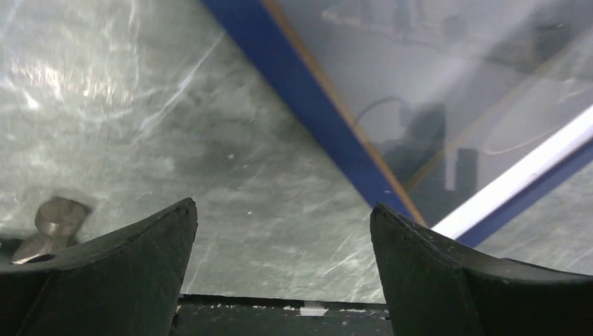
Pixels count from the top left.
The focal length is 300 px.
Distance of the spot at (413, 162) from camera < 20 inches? Yes
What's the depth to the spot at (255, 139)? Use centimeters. 17.6
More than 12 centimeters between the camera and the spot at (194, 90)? Yes
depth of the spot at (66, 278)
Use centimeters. 6.4
